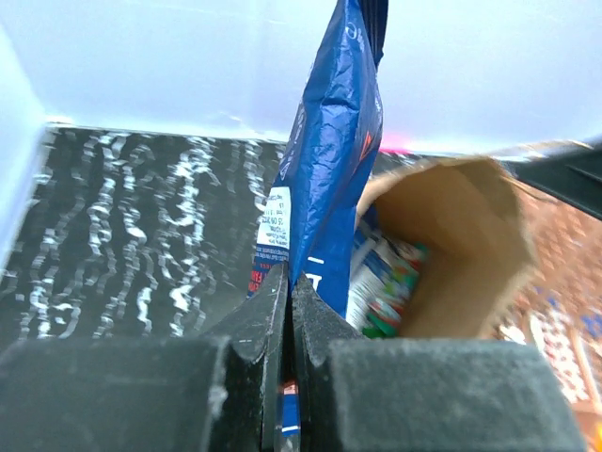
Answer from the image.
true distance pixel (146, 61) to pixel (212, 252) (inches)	13.8
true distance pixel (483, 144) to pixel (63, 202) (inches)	35.2
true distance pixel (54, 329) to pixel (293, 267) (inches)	20.3
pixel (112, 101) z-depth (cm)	68.9
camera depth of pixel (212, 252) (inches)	24.0
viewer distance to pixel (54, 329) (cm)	50.3
